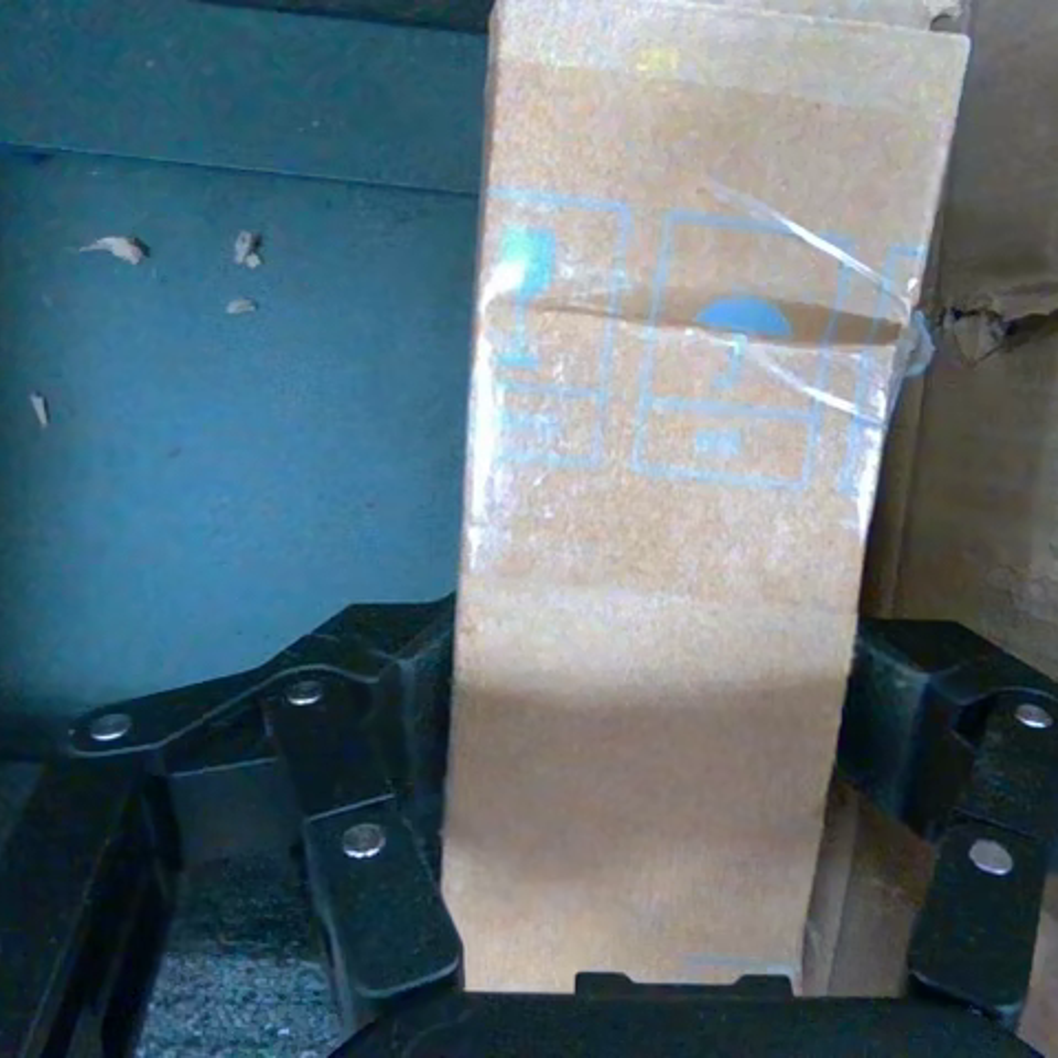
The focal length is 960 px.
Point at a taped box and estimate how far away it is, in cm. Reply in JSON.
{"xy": [719, 133], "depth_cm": 11.4}
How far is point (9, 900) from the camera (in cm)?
8.1
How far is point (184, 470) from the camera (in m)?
0.275
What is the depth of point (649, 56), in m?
0.113
